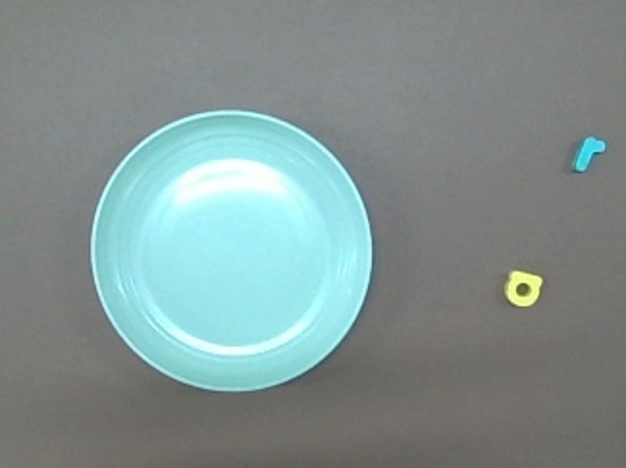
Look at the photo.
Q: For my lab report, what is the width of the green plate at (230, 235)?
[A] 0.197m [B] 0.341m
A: [A]
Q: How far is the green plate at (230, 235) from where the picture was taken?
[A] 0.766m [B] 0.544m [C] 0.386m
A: [B]
